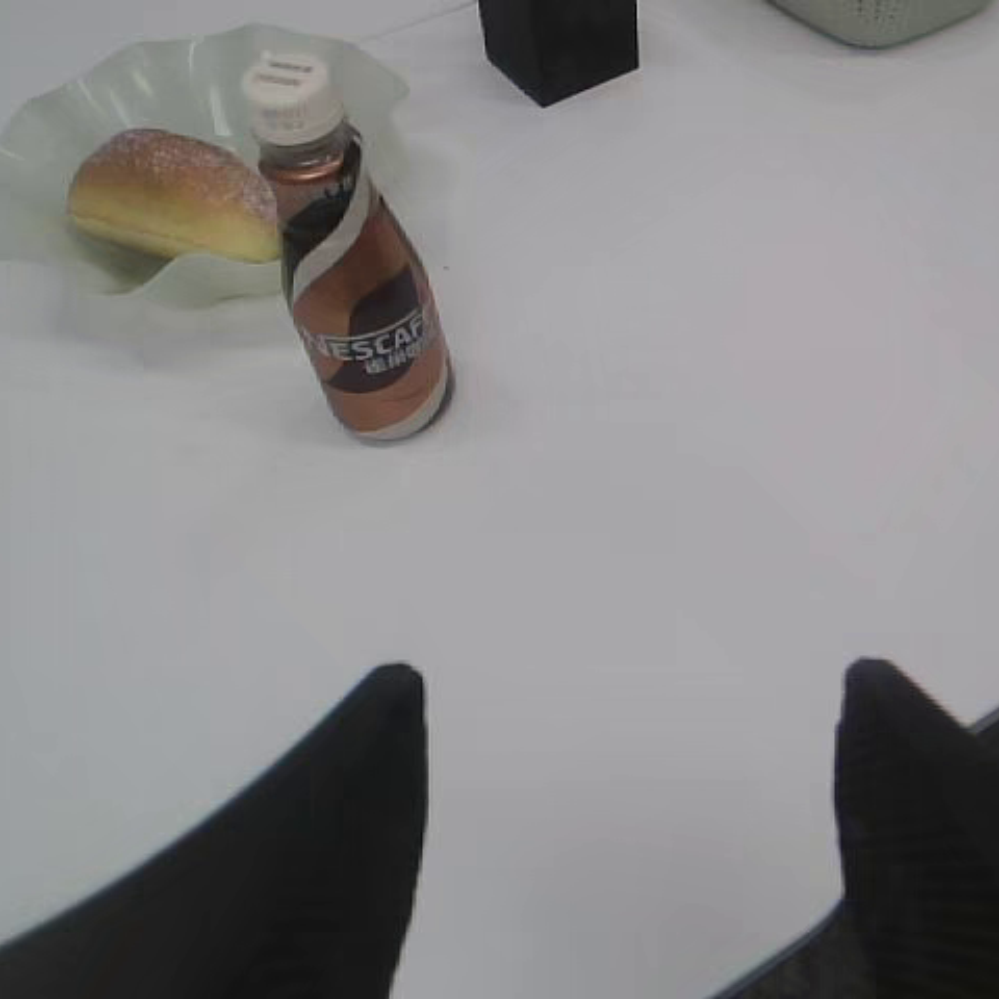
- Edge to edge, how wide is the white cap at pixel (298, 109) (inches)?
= 1.1
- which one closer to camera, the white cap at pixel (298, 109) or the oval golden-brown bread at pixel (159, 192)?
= white cap
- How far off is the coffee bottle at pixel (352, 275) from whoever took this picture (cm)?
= 39.3
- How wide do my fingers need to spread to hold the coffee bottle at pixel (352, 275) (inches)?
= 1.8
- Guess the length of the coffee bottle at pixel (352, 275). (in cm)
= 16.5
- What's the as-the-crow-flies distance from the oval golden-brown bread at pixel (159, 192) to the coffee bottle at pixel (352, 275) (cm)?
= 17.0
